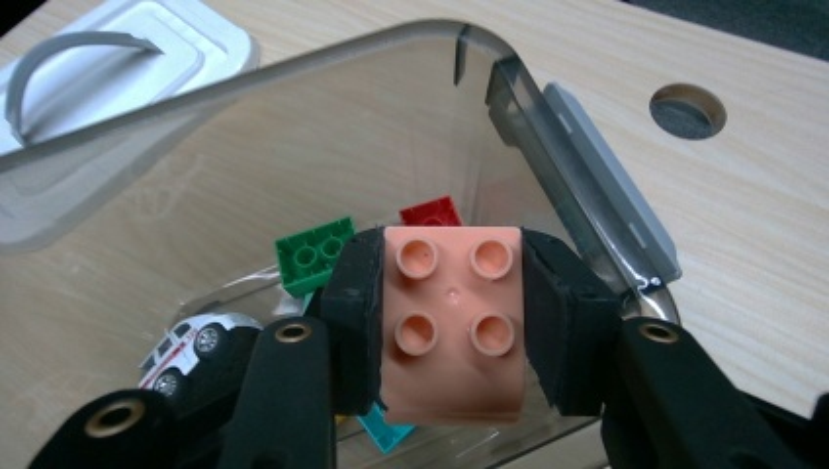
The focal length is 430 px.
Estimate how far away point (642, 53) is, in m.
0.318
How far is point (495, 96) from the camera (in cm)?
16.5
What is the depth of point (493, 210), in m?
0.213
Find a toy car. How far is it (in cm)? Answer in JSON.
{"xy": [188, 350], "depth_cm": 20.9}
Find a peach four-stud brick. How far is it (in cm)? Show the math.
Location: (450, 323)
Opposite edges: (452, 227), (452, 423)
Apparent size = 423 - 227 = 196 px
True size ≈ 4.5 cm
Distance = focal length · true size / apparent size = 430 · 4.5 / 196 = 9.9 cm
